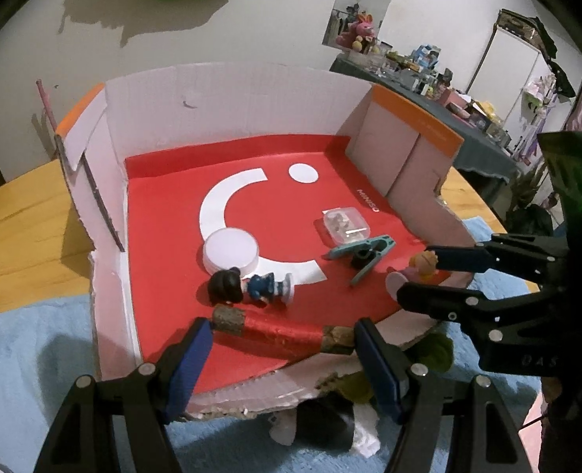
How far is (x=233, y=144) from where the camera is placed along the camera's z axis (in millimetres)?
229

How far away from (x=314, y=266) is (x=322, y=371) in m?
0.09

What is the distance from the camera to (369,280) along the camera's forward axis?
7.11 inches

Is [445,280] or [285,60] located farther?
[285,60]

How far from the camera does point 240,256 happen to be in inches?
6.24

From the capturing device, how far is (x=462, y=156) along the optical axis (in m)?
0.79

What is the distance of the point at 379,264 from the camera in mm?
193

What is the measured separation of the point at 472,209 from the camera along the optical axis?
0.34 metres

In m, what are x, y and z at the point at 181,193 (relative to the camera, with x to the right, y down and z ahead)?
(-0.098, -0.041, 0.201)

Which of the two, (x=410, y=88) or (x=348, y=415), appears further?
(x=410, y=88)

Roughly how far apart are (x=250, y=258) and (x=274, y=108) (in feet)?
0.52

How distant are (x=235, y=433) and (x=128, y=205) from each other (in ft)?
0.65

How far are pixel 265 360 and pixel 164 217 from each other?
0.450ft

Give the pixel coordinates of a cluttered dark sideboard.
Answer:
(475, 143)

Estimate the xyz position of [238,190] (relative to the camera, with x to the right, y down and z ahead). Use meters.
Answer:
(-0.049, -0.044, 0.219)

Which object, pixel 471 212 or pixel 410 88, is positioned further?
pixel 410 88

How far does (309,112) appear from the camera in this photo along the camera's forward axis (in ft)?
0.79

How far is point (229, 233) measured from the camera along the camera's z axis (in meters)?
0.17
